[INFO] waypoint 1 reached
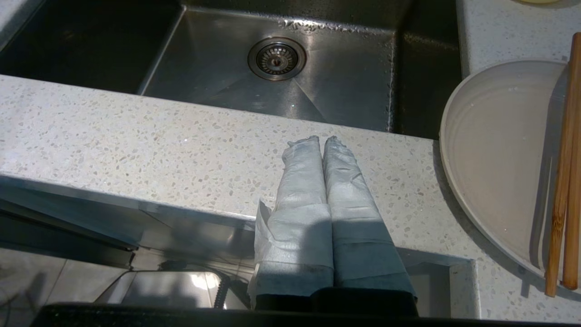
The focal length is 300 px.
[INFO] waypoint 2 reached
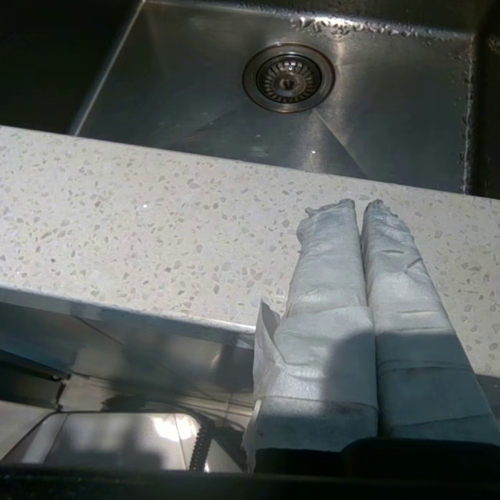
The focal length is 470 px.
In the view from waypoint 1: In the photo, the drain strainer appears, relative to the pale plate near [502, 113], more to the left.
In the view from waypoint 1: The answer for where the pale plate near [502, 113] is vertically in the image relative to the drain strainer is down.
